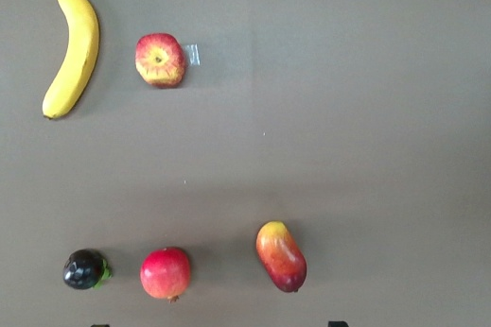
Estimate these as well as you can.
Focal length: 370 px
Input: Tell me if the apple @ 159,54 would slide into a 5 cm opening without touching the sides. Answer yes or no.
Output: no
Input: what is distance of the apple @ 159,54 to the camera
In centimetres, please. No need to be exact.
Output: From where the picture was taken, the apple @ 159,54 is about 49 cm away.
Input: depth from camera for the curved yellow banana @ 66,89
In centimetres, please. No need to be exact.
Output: From the lens, the curved yellow banana @ 66,89 is about 52 cm away.
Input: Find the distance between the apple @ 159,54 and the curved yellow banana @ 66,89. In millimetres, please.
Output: The segment joining the apple @ 159,54 and the curved yellow banana @ 66,89 has a length of 147 mm.
